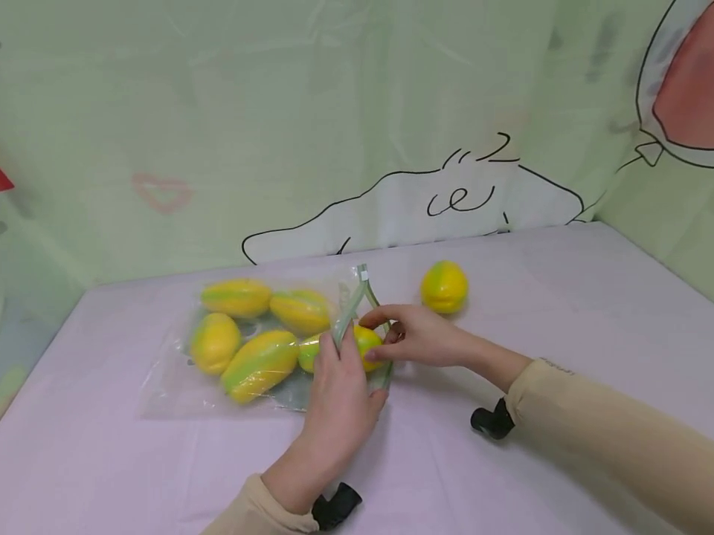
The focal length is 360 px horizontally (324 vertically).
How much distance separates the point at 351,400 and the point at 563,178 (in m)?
0.565

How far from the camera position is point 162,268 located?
0.628 metres

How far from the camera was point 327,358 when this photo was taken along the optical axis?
369 mm

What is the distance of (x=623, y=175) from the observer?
0.660 meters

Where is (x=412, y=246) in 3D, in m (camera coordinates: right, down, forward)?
(0.107, -0.045, 0.699)

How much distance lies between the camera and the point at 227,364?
448 mm

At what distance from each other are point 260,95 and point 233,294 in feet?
0.996

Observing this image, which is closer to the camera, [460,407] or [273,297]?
[460,407]

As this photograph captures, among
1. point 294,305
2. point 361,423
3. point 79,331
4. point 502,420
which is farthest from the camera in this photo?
point 79,331

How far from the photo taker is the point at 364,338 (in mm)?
462

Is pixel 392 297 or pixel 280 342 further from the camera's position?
pixel 392 297

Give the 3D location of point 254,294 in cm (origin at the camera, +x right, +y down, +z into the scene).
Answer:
(-15.5, 4.5, 53.1)

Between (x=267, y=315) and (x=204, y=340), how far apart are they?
3.99 inches

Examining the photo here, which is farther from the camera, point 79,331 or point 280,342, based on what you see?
point 79,331

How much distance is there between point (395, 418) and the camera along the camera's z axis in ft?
1.380

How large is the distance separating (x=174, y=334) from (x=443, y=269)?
15.97 inches

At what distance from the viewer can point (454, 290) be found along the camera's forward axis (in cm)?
51.2

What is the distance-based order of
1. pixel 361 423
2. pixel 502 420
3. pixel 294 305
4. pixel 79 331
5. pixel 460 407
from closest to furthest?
pixel 361 423
pixel 502 420
pixel 460 407
pixel 294 305
pixel 79 331

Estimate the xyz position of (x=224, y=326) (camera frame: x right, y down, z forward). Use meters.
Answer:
(-0.183, 0.091, 0.481)

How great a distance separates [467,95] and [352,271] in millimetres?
293

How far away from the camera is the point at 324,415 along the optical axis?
0.320m

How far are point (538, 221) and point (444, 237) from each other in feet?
0.624

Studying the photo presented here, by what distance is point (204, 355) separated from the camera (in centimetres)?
45.1
